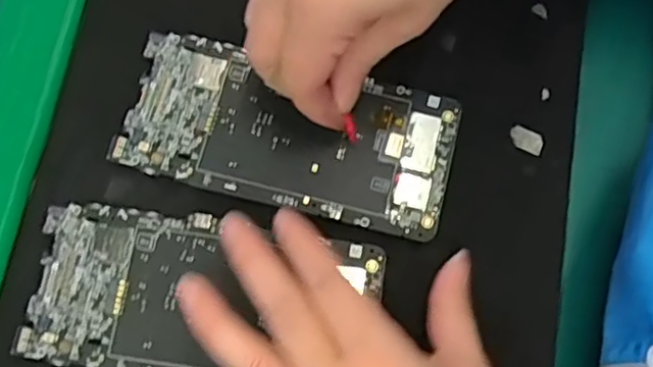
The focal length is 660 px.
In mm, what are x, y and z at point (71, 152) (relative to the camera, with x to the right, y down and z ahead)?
(-122, -15, 316)

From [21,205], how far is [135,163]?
5.6 centimetres

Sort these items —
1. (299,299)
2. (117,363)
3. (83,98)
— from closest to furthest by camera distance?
(299,299)
(117,363)
(83,98)

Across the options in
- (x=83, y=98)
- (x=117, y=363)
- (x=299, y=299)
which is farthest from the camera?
(x=83, y=98)

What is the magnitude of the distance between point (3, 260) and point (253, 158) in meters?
0.12

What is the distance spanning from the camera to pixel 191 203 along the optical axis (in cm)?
30.9

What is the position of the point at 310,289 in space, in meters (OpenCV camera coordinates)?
(-0.006, 0.041, 0.256)

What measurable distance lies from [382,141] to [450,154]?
33 mm

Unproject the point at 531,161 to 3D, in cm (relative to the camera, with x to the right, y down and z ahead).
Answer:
(10.0, -1.1, 32.2)

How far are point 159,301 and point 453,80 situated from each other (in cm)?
17.6

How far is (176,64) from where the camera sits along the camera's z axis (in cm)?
32.4

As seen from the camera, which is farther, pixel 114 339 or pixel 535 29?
pixel 535 29

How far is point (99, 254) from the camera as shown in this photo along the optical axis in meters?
0.30

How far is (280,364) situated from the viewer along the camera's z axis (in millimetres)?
247

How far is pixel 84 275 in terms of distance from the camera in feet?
0.98

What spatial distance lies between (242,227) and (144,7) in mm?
136

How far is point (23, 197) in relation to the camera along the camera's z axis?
30.9 centimetres

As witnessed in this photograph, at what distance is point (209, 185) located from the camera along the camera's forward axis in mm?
311

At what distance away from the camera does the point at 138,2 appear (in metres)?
0.33

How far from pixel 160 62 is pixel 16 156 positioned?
81 mm

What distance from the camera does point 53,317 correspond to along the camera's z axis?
29.3 cm

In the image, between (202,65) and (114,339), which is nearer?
(114,339)

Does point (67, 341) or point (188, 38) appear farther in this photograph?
point (188, 38)
